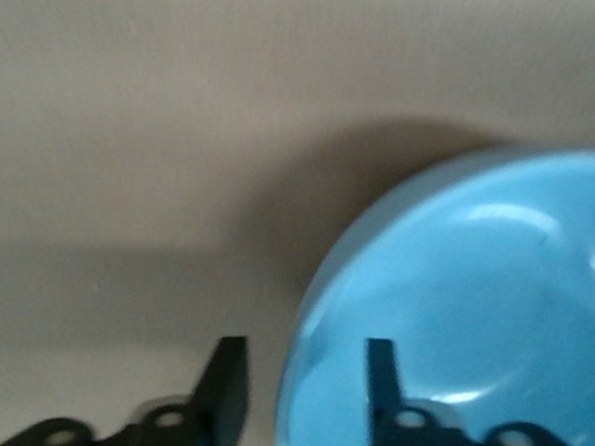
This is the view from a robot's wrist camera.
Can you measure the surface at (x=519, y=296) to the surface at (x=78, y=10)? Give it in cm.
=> 14.6 cm
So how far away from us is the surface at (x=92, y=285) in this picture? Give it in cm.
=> 18.3 cm
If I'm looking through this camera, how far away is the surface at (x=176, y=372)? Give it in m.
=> 0.198 m
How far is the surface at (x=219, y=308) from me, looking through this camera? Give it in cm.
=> 19.0 cm
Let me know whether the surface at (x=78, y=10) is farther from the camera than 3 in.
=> yes
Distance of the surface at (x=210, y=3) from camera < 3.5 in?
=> no
